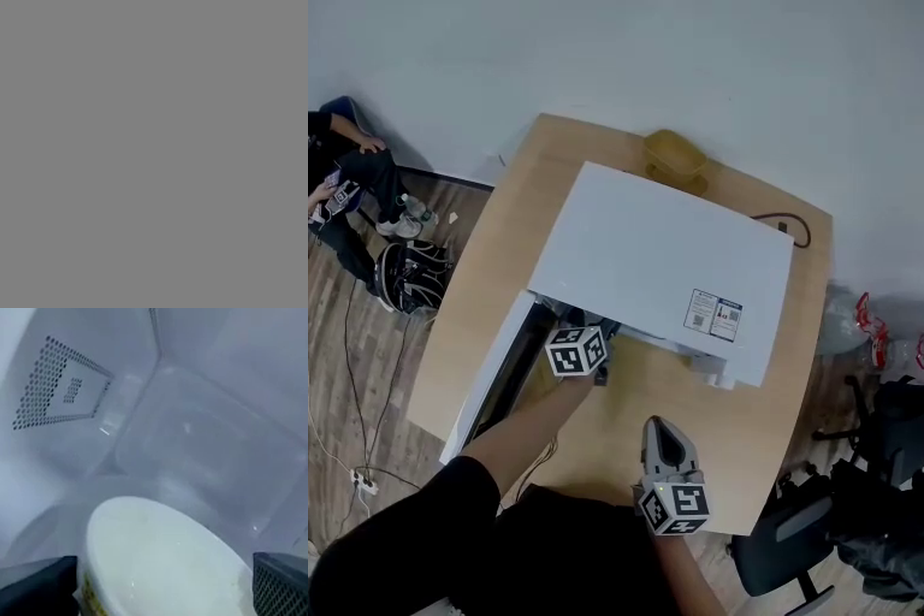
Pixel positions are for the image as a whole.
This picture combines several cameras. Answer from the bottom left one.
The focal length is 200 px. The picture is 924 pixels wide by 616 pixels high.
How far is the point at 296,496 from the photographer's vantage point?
272mm

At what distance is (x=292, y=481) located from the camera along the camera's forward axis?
28.2 centimetres

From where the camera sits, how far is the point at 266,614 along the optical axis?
7.0 cm

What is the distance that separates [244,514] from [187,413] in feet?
0.59

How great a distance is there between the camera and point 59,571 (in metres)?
0.07

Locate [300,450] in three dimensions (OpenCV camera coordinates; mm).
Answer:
(222, -17, 269)

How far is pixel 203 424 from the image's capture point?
0.27 m

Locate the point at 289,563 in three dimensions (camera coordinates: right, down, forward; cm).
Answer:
(5.0, 3.8, 6.3)

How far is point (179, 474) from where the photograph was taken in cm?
28.6

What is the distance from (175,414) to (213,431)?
57 mm

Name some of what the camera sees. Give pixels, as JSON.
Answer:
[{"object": "white bowl", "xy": [176, 578]}]

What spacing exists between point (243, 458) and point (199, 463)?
0.213 feet

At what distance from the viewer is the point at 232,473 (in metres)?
0.29

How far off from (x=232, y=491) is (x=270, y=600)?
0.769 feet

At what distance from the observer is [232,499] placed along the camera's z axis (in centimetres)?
29.3
